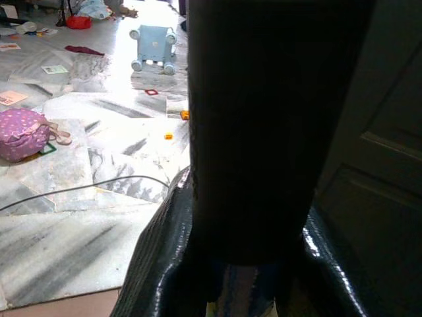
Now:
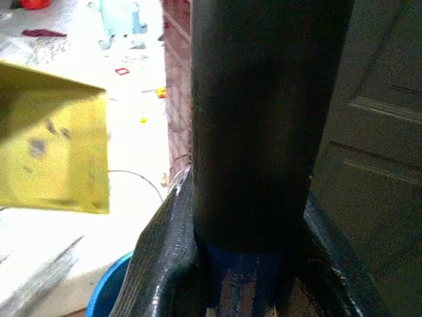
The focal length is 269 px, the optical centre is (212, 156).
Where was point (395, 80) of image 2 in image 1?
[395, 123]
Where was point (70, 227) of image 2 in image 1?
[100, 219]
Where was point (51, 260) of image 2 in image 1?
[82, 244]
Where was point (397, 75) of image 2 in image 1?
[397, 120]
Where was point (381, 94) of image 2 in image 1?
[385, 132]
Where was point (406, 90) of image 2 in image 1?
[402, 132]
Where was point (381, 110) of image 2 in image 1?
[384, 144]
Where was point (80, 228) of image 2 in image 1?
[109, 221]
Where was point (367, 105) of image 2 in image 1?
[374, 139]
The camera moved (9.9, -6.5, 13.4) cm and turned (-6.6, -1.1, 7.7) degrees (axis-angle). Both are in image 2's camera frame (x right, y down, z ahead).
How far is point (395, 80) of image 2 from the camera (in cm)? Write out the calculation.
Match in image 1: (395, 123)
Lens distortion: small
Without the rotation = (395, 123) rotated by (6.6, 1.1, -7.7) degrees = (399, 65)
Disparity in y = 65 − 80 = -15 px
Pixels from centre = 65 − 156 = -91 px
Depth = (focal length × move down − pixels from centre × move ahead) / disparity = (269 × (-6.5) − (-91) × 13.4) / (-15) = (-1748.5 − (-1219.4)) / (-15) = -529.1 / (-15) = 35.3 cm
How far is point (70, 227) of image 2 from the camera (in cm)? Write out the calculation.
Match in image 1: (100, 219)
Lens distortion: small
Without the rotation = (100, 219) rotated by (6.6, 1.1, -7.7) degrees = (116, 200)
Disparity in x = 116 − 70 = 46 px
Pixels from centre = 116 − 212 = -96 px
Depth = (focal length × move right − pixels from centre × move ahead) / disparity = (269 × 9.9 − (-96) × 13.4) / 46 = (2663.1 − (-1286.4)) / 46 = 3949.5 / 46 = 85.9 cm
